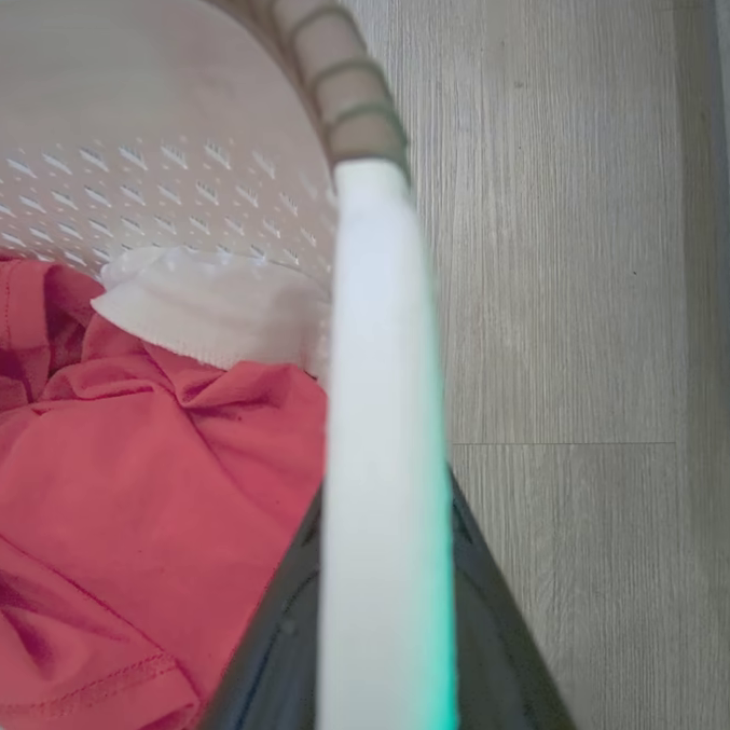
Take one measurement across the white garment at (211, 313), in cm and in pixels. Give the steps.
Physical size ~ 3.9 cm
Opposite edges: (205, 361), (221, 253)
Size in the image = sqrt((221 - 205)**2 + (361 - 253)**2) = 109 px
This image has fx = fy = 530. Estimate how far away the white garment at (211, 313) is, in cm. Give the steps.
Depth = focal length * physical size / size in the image = 530 * 3.9 / 109 = 19.0 cm
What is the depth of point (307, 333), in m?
0.196
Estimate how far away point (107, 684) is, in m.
0.158
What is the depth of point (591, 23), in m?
0.375
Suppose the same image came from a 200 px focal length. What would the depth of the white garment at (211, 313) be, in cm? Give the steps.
Depth = focal length * physical size / size in the image = 200 * 3.9 / 109 = 7.2 cm
